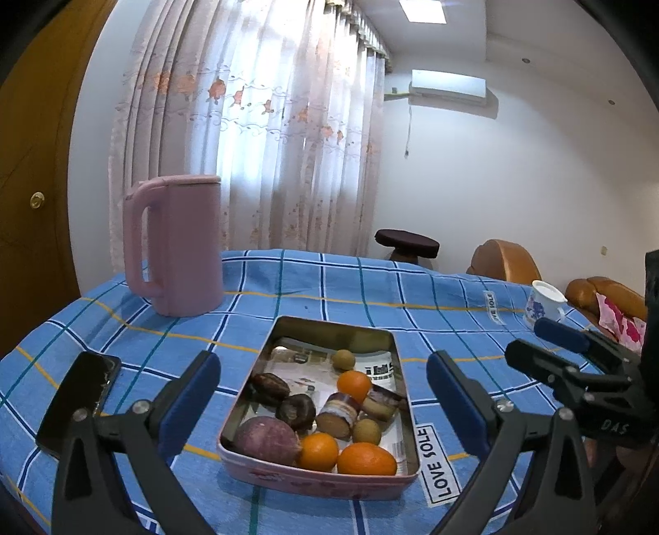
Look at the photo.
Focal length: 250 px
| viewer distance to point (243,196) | 120 cm |
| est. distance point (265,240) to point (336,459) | 136 cm |
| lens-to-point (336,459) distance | 16 cm |
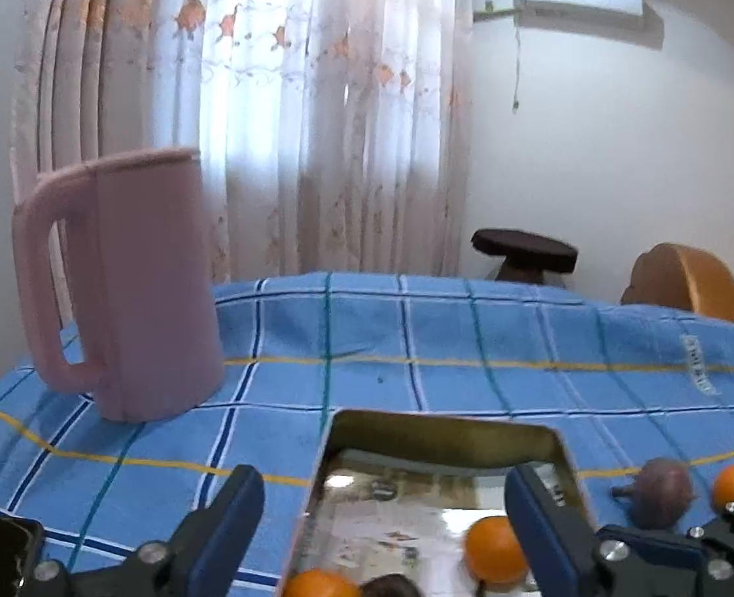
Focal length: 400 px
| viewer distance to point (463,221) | 262 cm |
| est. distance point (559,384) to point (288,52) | 125 cm |
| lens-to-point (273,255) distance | 128 cm |
